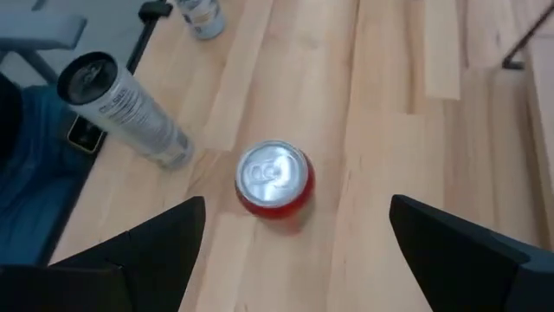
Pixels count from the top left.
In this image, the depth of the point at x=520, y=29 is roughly 37.0 cm.
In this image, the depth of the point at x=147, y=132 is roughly 28.5 cm.
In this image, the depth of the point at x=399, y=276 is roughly 28.1 cm.
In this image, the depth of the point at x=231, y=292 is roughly 29.9 cm.
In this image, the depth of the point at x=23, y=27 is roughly 49.2 cm.
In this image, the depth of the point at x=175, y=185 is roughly 35.8 cm.
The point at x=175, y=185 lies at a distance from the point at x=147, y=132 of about 9.6 cm.
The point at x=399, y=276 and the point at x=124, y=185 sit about 34.7 cm from each other.
